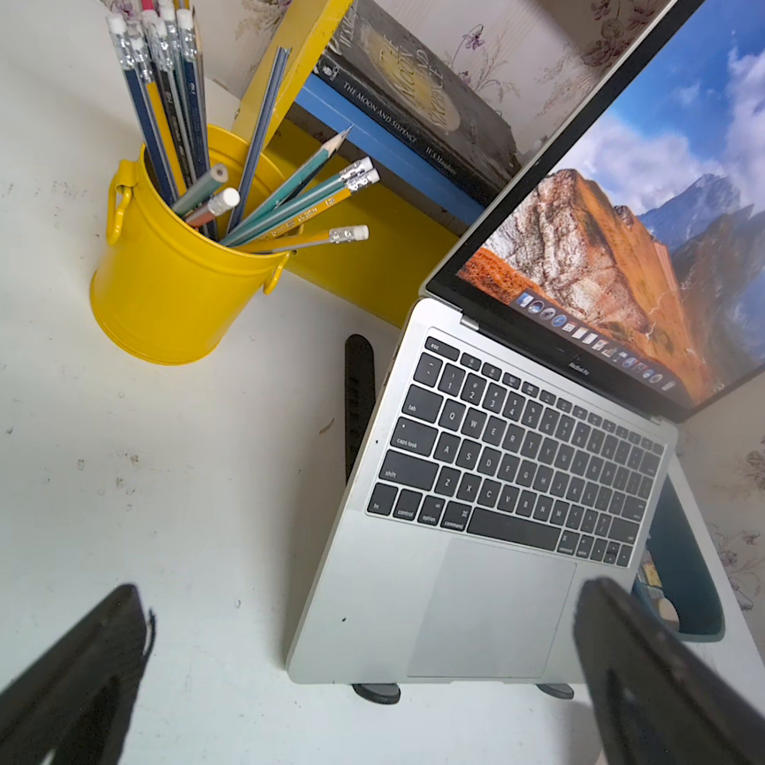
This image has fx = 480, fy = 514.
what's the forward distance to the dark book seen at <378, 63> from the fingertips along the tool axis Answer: ~35.9 cm
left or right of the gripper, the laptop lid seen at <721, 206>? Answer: right
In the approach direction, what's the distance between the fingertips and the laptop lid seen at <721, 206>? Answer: ~19.8 cm
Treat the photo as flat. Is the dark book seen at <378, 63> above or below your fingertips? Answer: above
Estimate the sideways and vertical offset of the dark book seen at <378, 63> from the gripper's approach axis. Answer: right: 0.8 cm, up: 9.3 cm
